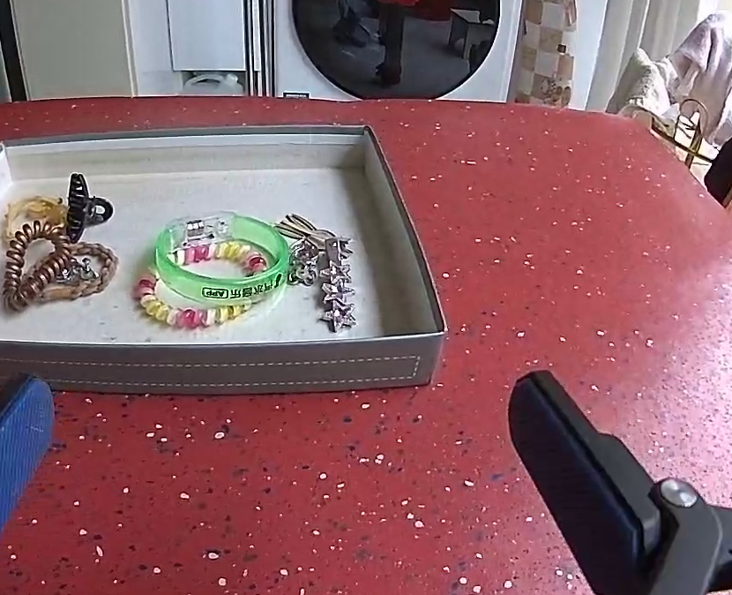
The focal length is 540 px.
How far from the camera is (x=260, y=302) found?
0.285m

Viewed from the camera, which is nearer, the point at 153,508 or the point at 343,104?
the point at 153,508

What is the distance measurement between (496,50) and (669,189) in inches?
36.51

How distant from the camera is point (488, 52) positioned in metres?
1.213

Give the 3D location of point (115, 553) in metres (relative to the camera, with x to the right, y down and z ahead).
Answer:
(-0.092, 0.104, 0.179)

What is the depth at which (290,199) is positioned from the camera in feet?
1.190

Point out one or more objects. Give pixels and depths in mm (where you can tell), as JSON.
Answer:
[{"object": "brown coil tie", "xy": [34, 266]}, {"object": "silver star clip", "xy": [339, 287], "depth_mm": 290}, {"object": "green bangle", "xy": [220, 270]}, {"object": "grey tray", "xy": [153, 367], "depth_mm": 223}, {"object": "pastel coil band", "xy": [190, 315]}, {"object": "red table", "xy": [603, 283], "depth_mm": 328}]

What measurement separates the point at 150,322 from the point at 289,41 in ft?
3.559

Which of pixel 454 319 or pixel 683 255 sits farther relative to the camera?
pixel 683 255

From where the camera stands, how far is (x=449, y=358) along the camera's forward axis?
0.275m

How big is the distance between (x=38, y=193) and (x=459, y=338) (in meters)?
0.311

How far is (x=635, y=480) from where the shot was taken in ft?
0.255

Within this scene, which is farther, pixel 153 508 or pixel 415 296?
pixel 415 296

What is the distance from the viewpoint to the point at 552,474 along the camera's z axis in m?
0.094

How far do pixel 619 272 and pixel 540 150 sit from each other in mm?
166

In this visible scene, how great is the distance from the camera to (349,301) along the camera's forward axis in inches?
11.25

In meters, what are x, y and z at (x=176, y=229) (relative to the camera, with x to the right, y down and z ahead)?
(-0.106, -0.037, 0.289)

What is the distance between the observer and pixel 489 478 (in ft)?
0.740
